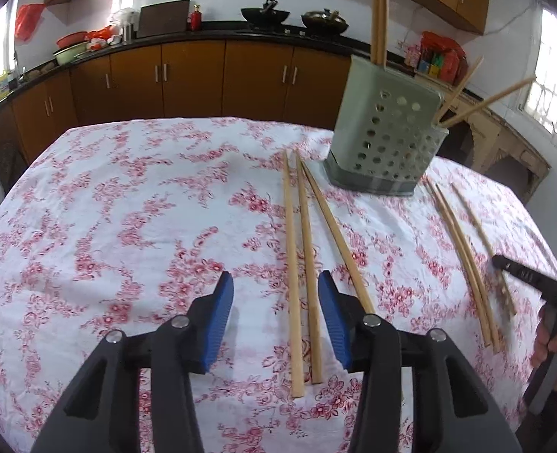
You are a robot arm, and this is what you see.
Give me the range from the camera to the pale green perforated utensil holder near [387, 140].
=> I'd say 21.0 cm.
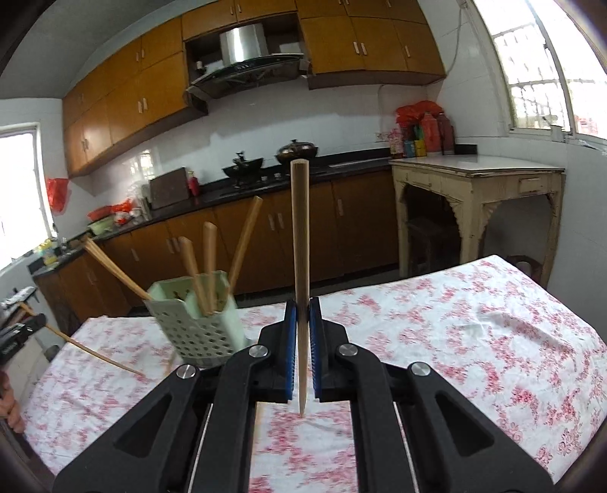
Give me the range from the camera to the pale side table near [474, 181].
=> I'd say 59.9 cm.
